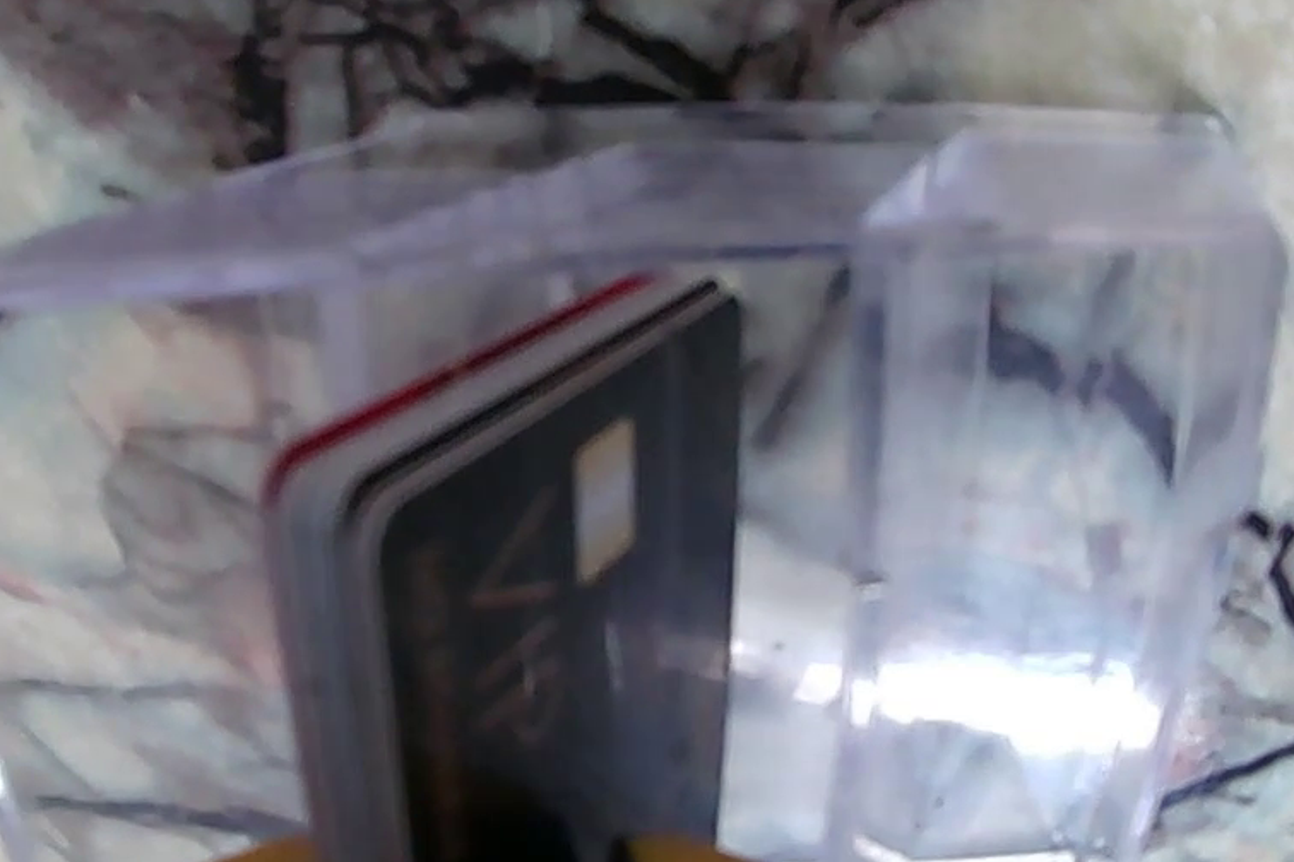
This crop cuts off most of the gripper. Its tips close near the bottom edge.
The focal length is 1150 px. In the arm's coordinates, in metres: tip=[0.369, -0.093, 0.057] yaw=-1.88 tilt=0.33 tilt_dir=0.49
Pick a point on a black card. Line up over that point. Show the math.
Black card: at (548, 585)
Where the gripper would land: (422, 839)
Error right in the picture ≈ 0.010 m
Error up in the picture ≈ 0.030 m
Picture right, in the arm's axes = (cos(yaw), sin(yaw)) = (cos(-1.88), sin(-1.88)) = (-0.304, -0.953)
Picture up, in the arm's axes = (-sin(yaw), cos(yaw)) = (0.953, -0.304)
Move = error right · picture right + error up · picture up = 0.010 · (-0.304, -0.953) + 0.030 · (0.953, -0.304) = (0.026, -0.019) m
Goal = tip + move = (0.369, -0.093) + (0.026, -0.019) = (0.395, -0.112) m
Length of the move = √(0.026² + (-0.019)²) = 0.032 m
Lined up already (within 0.02 m)? 0.032 ≥ 0.02, so no
